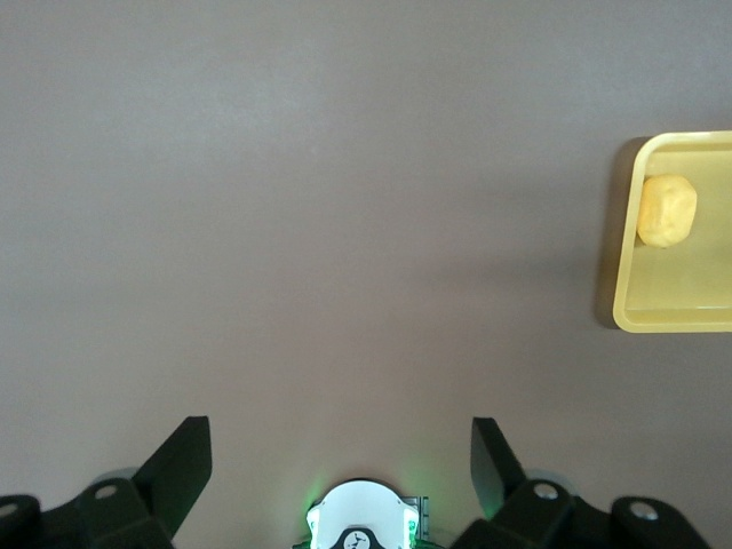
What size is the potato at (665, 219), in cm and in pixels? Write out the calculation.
Real span: about 8.8 cm
Edges: (661, 247), (672, 174)
Span in pixels = sqrt((672 - 661)^2 + (247 - 174)^2) = 74 px
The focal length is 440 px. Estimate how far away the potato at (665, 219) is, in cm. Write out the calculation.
Depth = focal length * real span / span in pixels = 440 * 8.8 / 74 = 52.3 cm
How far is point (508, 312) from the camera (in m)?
0.612
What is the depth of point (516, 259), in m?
0.591
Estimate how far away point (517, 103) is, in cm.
53.7
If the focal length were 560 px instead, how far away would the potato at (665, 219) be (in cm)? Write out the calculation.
Depth = focal length * real span / span in pixels = 560 * 8.8 / 74 = 66.6 cm
